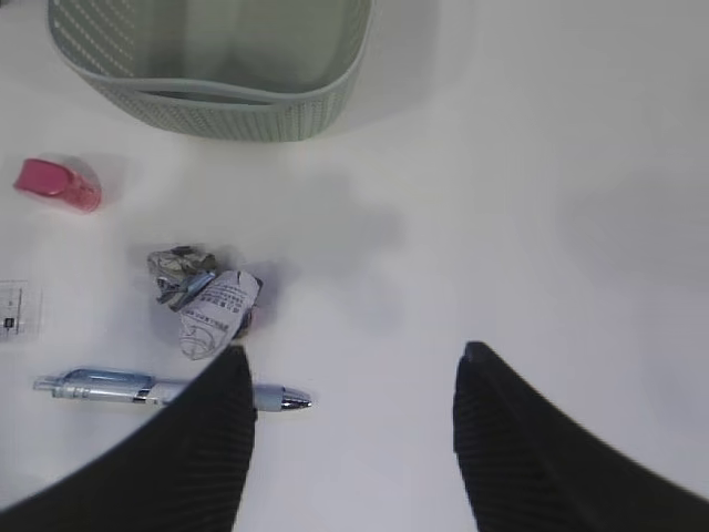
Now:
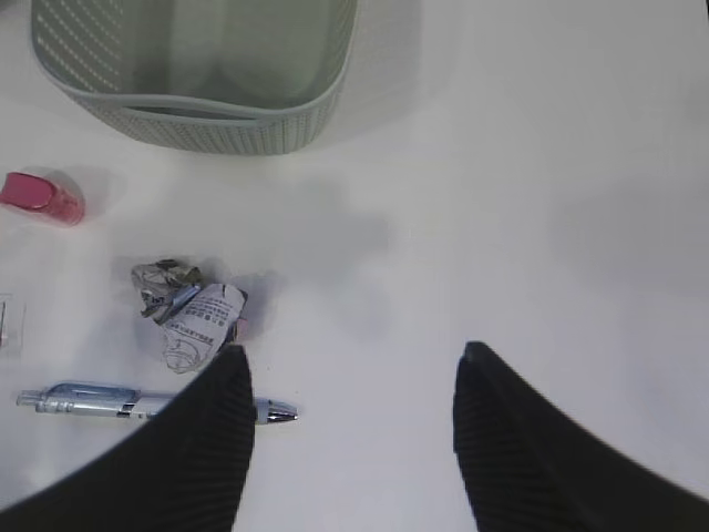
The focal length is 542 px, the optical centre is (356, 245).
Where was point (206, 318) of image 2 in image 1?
[221, 305]
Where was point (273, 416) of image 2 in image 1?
[286, 403]
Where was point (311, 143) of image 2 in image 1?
[327, 130]
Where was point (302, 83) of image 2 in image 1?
[318, 69]
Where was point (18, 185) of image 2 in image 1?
[35, 171]
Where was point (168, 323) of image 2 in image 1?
[184, 309]
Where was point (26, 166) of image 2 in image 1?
[42, 153]
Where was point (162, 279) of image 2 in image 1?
[177, 266]
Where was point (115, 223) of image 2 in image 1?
[131, 209]
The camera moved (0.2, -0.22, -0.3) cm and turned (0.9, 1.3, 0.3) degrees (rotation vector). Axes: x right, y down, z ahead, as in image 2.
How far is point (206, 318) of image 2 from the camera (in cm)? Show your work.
Match in image 1: (221, 305)
Lens distortion: small
With the camera's turn undone = (221, 305) rotated by (-0.9, -1.3, -0.3) degrees = (208, 315)
Parallax in y = 315 − 318 = -3 px, too small to triangulate
Depth by eye ≈ 29.3 cm
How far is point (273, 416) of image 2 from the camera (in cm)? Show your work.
Match in image 1: (286, 403)
Lens distortion: small
With the camera's turn undone = (286, 403) rotated by (-0.9, -1.3, -0.3) degrees = (274, 413)
Parallax in y = 413 − 416 = -3 px, too small to triangulate
Depth by eye ≈ 30.2 cm
